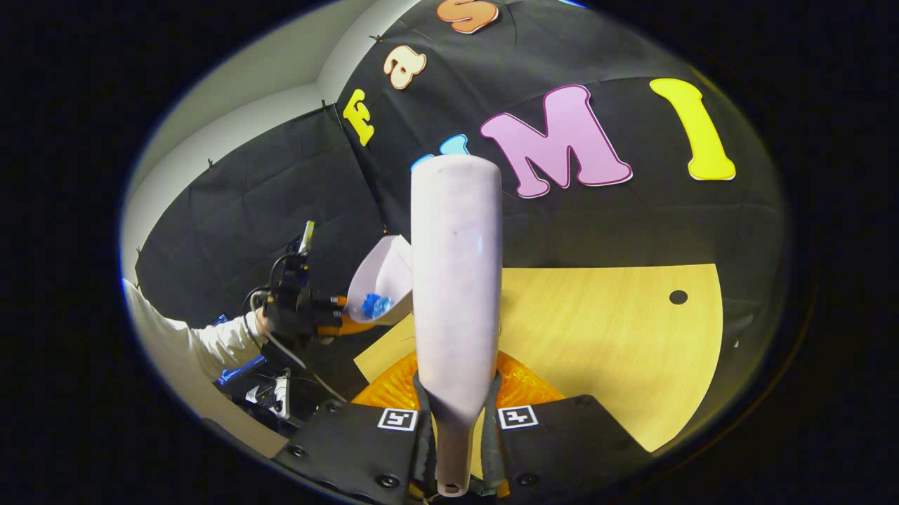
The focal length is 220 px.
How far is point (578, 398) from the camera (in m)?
0.062
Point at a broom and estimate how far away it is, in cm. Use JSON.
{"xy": [456, 280], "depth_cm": 8.4}
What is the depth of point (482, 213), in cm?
8.3
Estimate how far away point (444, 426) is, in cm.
9.2
